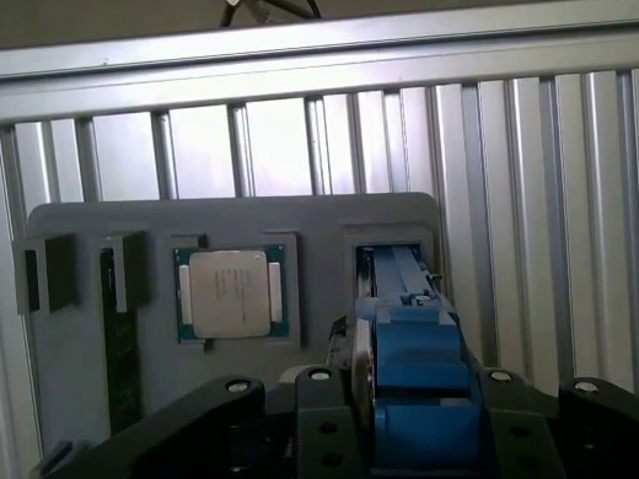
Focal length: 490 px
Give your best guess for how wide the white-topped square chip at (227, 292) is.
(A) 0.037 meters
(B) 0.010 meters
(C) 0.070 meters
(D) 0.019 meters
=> (A)
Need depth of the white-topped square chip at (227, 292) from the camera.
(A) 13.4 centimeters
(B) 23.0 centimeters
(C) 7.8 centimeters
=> (B)
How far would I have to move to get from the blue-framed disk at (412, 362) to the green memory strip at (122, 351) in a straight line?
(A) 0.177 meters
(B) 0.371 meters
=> (A)
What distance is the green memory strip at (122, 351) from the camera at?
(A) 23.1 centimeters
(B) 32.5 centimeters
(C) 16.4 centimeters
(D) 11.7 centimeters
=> (A)
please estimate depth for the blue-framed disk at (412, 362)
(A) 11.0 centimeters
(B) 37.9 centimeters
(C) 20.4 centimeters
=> (A)
